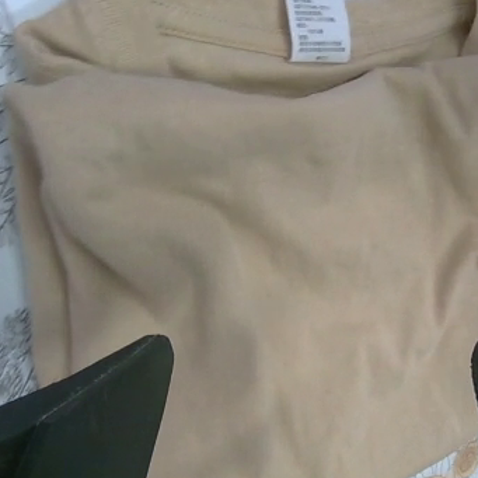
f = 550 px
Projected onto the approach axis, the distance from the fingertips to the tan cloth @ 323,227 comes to 9 cm.
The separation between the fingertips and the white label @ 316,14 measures 16 cm.
